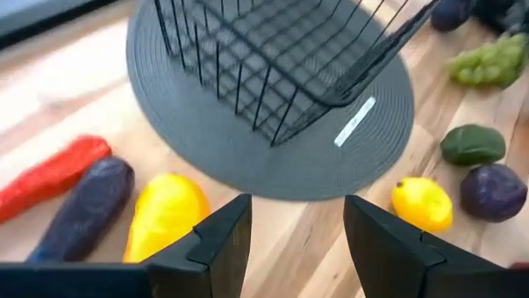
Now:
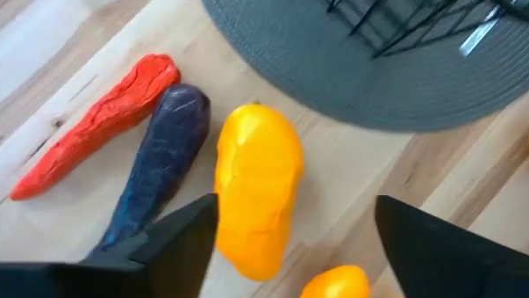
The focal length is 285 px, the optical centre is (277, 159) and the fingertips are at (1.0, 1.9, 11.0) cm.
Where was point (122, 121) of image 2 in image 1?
[51, 187]
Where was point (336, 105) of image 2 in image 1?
[242, 181]
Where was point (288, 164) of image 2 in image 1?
[195, 219]
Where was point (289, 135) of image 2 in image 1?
[198, 197]
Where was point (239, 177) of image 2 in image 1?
[151, 227]
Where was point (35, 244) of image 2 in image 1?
out of view
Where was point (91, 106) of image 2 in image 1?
[22, 174]
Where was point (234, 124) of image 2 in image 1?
[152, 188]
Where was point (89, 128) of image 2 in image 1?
[15, 193]
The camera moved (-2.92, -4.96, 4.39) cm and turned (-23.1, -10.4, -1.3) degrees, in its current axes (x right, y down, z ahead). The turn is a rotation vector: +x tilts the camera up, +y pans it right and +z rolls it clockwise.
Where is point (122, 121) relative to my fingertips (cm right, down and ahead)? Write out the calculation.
Same point in image 1: (51, 187)
Lens distortion: small
With the camera's turn undone = (51, 187) rotated by (23.1, 10.4, 1.3) degrees = (119, 68)
Disparity in y = 68 - 121 = -53 px
Pixels from centre = 68 - 159 = -91 px
Depth = (focal length * move down - pixels from centre * move ahead) / disparity = (285 * (-4.96) - (-91) * 4.39) / (-53) = (-1413.6 - (-399.49)) / (-53) = -1014.11 / (-53) = 19.1 cm
Right of the camera = (x - centre x) * depth / focal length = (122 - 277) * 19.1 / 285 = -10.4 cm
Down from the camera = (y - centre y) * depth / focal length = (121 - 159) * 19.1 / 285 = -2.5 cm
Offset = (right, down, depth) - fingertips = (-10.4, -2.5, 19.1) - (1.0, 1.9, 11.0) = (-11.4, -4.4, 8.1) cm
Between the fingers? no
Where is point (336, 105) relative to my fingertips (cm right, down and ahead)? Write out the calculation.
Same point in image 1: (242, 181)
Lens distortion: small
With the camera's turn undone = (242, 181) rotated by (23.1, 10.4, 1.3) degrees = (295, 62)
Disparity in y = 62 - 105 = -43 px
Pixels from centre = 62 - 159 = -97 px
Depth = (focal length * move down - pixels from centre * move ahead) / disparity = (285 * (-4.96) - (-97) * 4.39) / (-43) = (-1413.6 - (-425.83)) / (-43) = -987.77 / (-43) = 23.0 cm
Right of the camera = (x - centre x) * depth / focal length = (336 - 277) * 23.0 / 285 = 4.8 cm
Down from the camera = (y - centre y) * depth / focal length = (105 - 159) * 23.0 / 285 = -4.4 cm
Offset = (right, down, depth) - fingertips = (4.8, -4.4, 23.0) - (1.0, 1.9, 11.0) = (3.8, -6.3, 12.0) cm
Between the fingers? no
